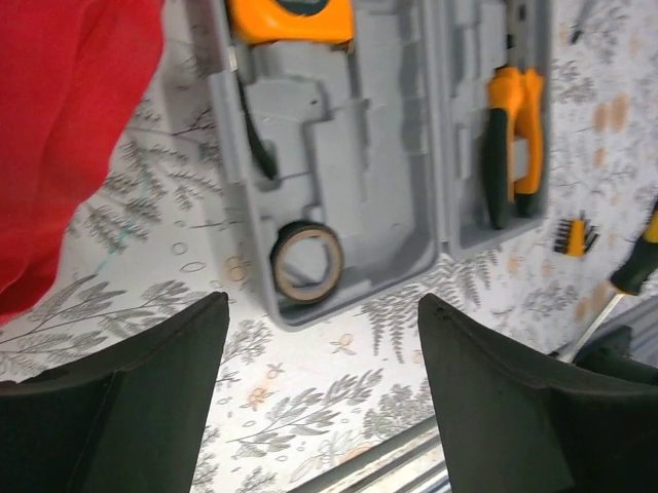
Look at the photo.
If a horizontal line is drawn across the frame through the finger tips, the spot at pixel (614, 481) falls below it.
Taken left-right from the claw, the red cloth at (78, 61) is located 7.3 cm to the left.
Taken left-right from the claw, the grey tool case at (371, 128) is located 2.6 cm to the right.
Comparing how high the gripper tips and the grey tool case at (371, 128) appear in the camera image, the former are lower.
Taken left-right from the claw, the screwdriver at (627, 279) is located 16.7 cm to the right.
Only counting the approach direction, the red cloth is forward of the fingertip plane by 4.1 cm.
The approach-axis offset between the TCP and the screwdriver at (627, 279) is 4.6 cm.
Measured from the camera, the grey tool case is 21.8 cm away.
